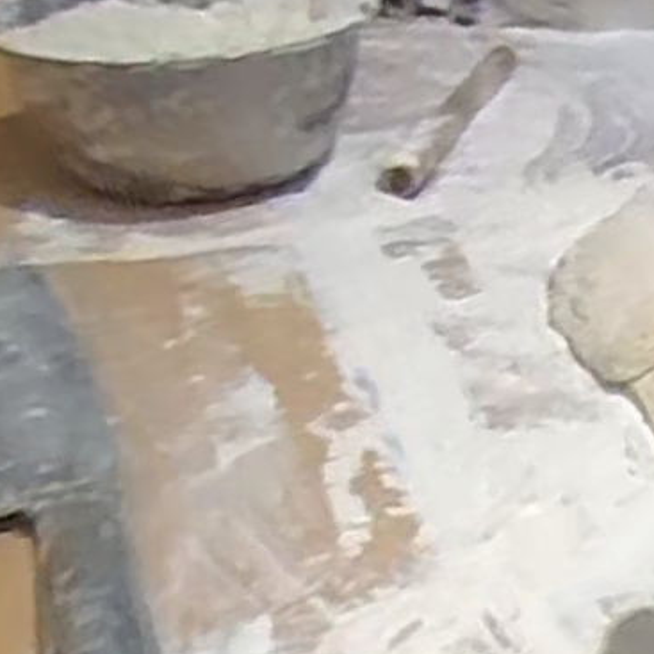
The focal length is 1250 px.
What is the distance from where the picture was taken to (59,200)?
0.698 meters

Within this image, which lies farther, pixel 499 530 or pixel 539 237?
pixel 539 237

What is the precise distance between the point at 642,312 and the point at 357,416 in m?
0.131

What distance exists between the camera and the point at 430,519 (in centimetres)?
44.3

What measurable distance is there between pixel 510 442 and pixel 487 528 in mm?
57

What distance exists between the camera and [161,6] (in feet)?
2.540

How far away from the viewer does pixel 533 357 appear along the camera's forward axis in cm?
53.9

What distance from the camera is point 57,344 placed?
542 millimetres

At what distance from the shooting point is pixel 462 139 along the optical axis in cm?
74.0

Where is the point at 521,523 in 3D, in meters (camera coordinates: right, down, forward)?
(0.069, 0.069, 0.437)

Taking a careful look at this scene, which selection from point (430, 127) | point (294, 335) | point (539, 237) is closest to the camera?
point (294, 335)

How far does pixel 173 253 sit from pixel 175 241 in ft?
0.041

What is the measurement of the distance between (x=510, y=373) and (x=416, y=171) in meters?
0.182

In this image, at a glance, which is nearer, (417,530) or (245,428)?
(417,530)

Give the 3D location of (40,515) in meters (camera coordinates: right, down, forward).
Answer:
(-0.096, 0.064, 0.426)

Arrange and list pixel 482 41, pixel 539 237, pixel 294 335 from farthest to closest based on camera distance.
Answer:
pixel 482 41 > pixel 539 237 > pixel 294 335

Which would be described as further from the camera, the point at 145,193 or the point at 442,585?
the point at 145,193

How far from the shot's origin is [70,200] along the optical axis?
2.278 ft

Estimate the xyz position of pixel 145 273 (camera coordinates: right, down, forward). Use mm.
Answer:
(-87, -25, 612)

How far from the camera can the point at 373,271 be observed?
611 millimetres

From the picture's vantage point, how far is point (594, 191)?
69.4cm

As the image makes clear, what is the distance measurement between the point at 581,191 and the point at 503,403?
222 mm

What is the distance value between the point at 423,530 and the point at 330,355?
0.124m
